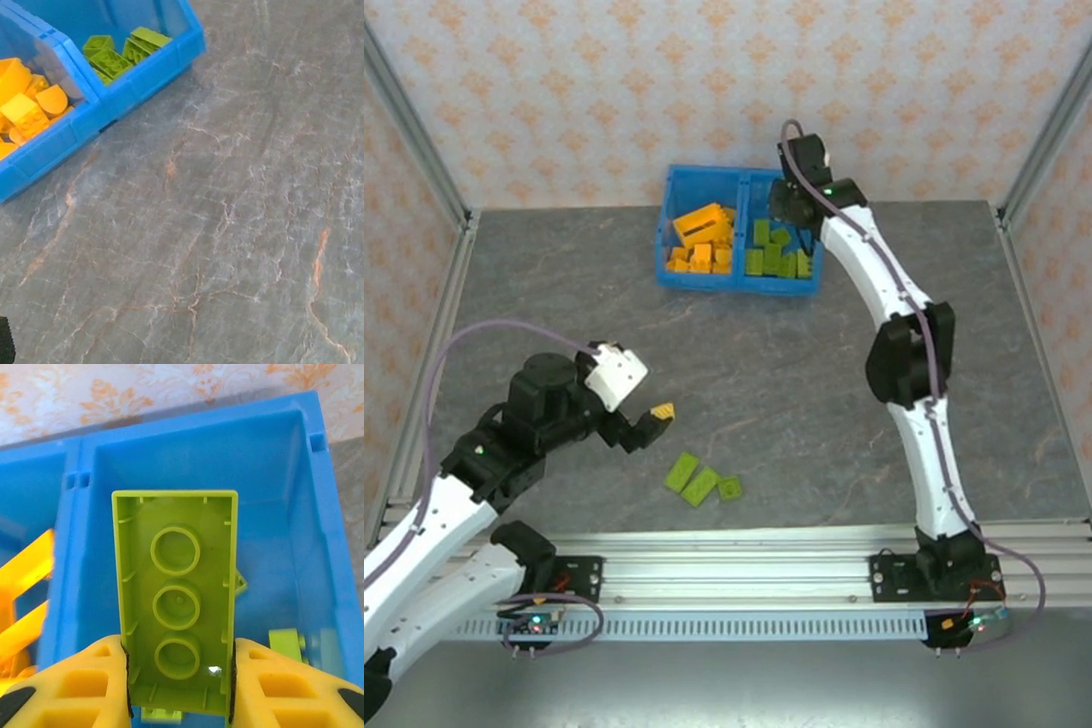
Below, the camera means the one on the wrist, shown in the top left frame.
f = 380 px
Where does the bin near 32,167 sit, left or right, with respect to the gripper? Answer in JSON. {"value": "left"}
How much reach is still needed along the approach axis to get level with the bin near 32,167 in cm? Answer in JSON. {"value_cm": 29.3}
